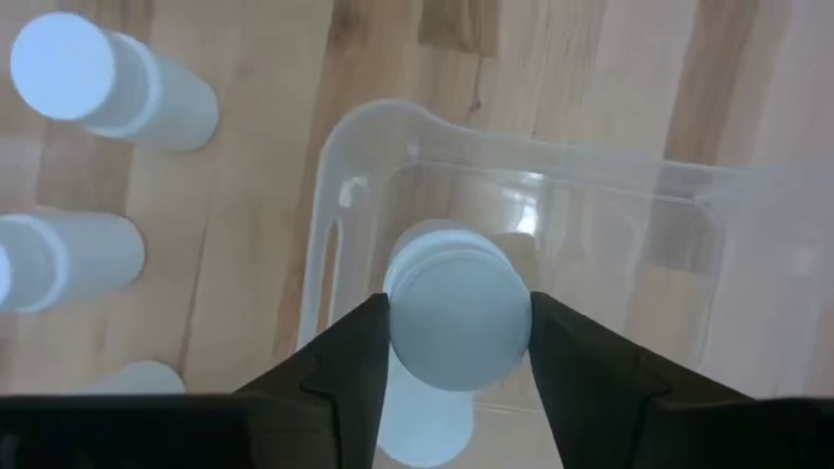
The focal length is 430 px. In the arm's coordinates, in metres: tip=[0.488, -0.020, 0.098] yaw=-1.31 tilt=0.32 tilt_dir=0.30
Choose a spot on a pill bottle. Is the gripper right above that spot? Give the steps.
Pill bottle: pixel (459, 319)
Spot straight below the gripper: (457, 311)
Gap right in the picture ≈ 0.000 m
Gap up in the picture ≈ -0.001 m
Picture right, in the arm's axes = (cos(yaw), sin(yaw)) = (cos(-1.31), sin(-1.31)) = (0.258, -0.966)
Picture up, in the arm's axes = (-sin(yaw), cos(yaw)) = (0.966, 0.258)
Move = gap right * picture right + gap up * picture up = 0.000 * (0.258, -0.966) + (-0.001) * (0.966, 0.258) = (-0.001, 0.000) m
Goal = tip + move = (0.488, -0.020) + (-0.001, 0.000) = (0.487, -0.020) m
Distance to move = sqrt((-0.001)^2 + 0.000^2) = 0.001 m
Lined up (within 0.02 m)? 0.001 < 0.02, so yes
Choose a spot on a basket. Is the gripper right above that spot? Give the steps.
Basket: pixel (652, 183)
Spot straight below the gripper: (457, 311)
Gap right in the picture ≈ 0.106 m
Gap up in the picture ≈ 0.043 m
Picture right, in the arm's axes = (cos(yaw), sin(yaw)) = (cos(-1.31), sin(-1.31)) = (0.258, -0.966)
Picture up, in the arm's axes = (-sin(yaw), cos(yaw)) = (0.966, 0.258)
Move = gap right * picture right + gap up * picture up = 0.106 * (0.258, -0.966) + 0.043 * (0.966, 0.258) = (0.069, -0.091) m
Goal = tip + move = (0.488, -0.020) + (0.069, -0.091) = (0.557, -0.111) m
Distance to move = sqrt(0.069^2 + (-0.091)^2) = 0.114 m
Lined up (within 0.02 m)? 0.114 >= 0.02, so no
